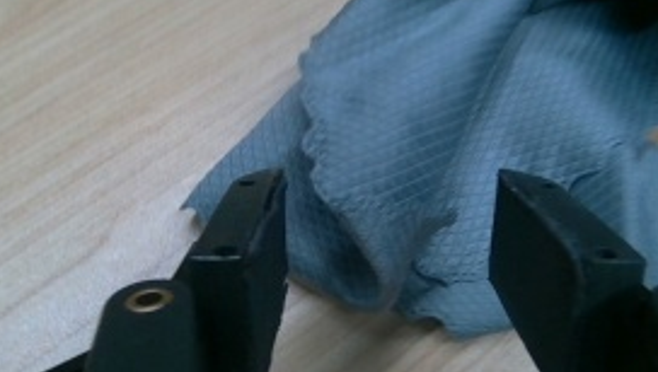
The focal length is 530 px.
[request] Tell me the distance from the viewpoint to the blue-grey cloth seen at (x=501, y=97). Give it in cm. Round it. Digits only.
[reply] 14
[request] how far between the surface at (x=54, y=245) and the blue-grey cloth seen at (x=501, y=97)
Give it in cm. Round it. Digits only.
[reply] 12
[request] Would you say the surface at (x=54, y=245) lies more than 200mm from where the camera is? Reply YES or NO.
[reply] NO.
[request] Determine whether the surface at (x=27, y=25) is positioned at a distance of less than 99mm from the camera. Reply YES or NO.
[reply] NO.
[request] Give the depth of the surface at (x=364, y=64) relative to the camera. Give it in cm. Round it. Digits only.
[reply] 13
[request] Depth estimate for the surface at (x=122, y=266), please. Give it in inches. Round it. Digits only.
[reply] 5
